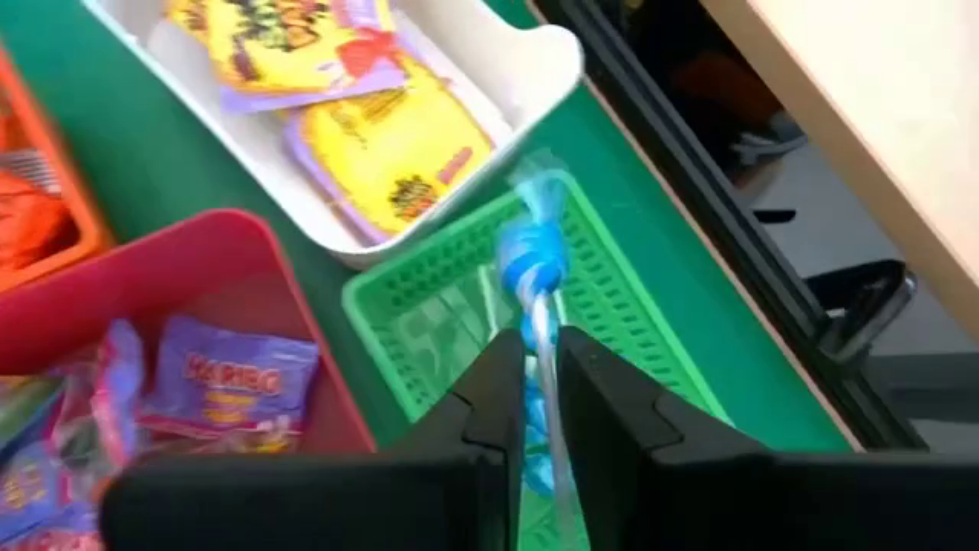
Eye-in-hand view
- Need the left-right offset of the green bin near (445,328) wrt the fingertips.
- I'd say 3.2 cm to the left.
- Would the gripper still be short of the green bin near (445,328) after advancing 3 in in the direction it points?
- Yes
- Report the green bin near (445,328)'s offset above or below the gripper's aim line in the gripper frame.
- It's 5.9 cm down in the gripper's frame.
